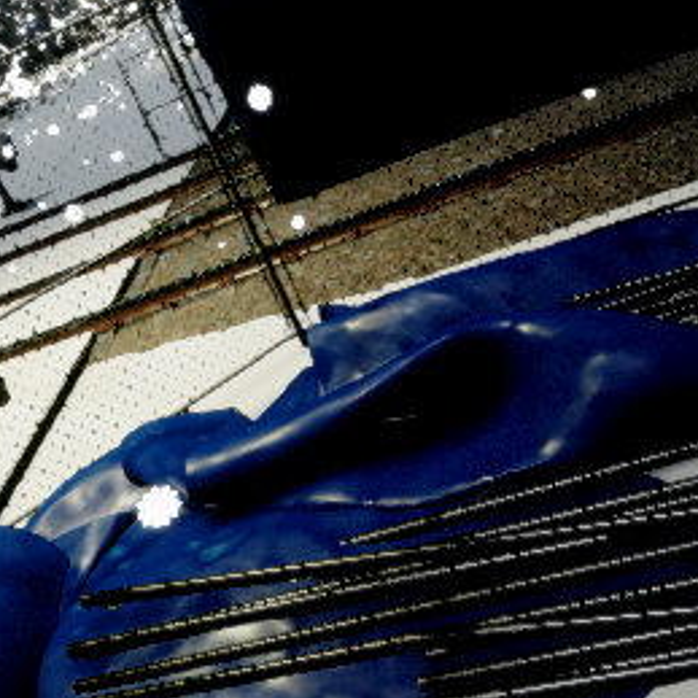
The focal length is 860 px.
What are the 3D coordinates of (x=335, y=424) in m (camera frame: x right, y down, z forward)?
(-0.11, 0.41, 5.18)

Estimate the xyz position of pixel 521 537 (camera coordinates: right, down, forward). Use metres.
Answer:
(0.75, 0.83, 4.27)

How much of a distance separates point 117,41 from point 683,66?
7216cm

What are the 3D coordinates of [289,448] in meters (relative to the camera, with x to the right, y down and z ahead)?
(-0.37, 0.56, 5.19)

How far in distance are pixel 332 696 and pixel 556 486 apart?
149 cm

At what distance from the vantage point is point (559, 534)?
4221mm

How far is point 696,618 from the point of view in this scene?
3.73m

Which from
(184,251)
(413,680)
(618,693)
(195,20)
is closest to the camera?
(618,693)

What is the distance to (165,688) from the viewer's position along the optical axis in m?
4.39

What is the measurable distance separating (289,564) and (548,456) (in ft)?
4.67

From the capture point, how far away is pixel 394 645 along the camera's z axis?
13.6 ft

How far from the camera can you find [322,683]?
13.9ft

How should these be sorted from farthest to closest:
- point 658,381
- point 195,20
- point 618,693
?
1. point 195,20
2. point 658,381
3. point 618,693

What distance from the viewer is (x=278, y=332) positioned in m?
7.70

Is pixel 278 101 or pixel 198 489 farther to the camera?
pixel 278 101

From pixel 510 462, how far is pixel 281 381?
2569 millimetres

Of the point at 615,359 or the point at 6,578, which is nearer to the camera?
the point at 615,359

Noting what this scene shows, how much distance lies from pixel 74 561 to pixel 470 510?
8.66 feet

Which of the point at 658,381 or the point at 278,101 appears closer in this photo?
the point at 658,381

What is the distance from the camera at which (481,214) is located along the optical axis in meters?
7.97

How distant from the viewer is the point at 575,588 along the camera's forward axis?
13.9ft

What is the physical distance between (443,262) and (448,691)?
427cm

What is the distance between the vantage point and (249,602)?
461cm
